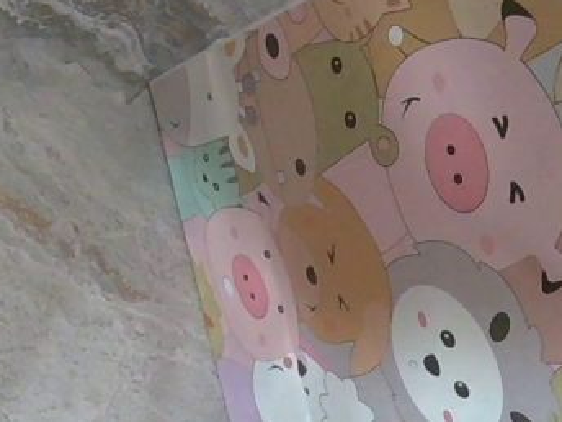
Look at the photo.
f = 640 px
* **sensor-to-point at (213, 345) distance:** 30.6 centimetres
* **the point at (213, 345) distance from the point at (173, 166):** 8.7 centimetres
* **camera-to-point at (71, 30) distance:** 27.8 centimetres
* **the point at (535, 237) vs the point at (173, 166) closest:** The point at (535, 237)
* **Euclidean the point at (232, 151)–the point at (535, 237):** 13.1 centimetres
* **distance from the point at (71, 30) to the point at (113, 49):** 2.0 centimetres
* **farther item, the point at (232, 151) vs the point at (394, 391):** The point at (232, 151)
